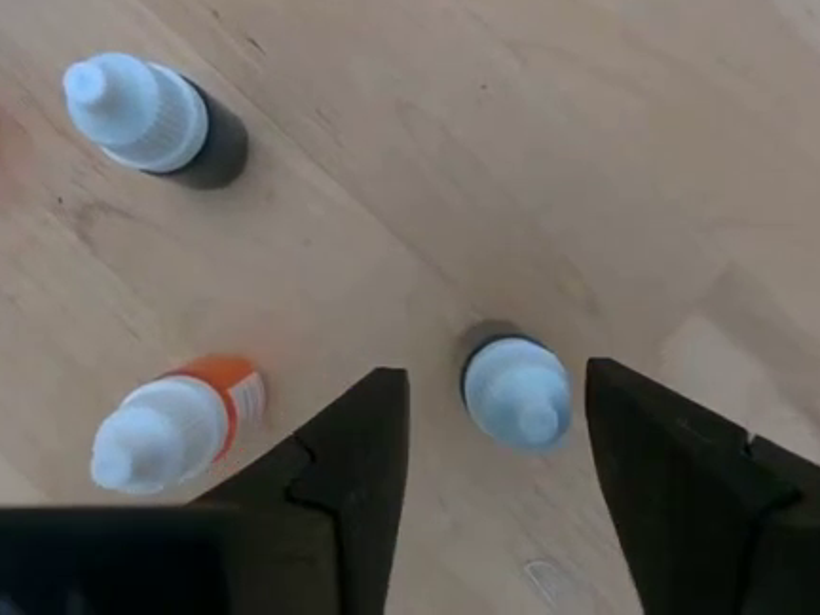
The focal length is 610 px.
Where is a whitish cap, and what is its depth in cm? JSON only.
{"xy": [515, 393], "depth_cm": 9.1}
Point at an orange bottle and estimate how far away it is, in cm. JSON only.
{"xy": [171, 429], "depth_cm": 9.3}
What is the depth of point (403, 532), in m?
0.130
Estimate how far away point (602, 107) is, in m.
0.132
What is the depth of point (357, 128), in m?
0.130
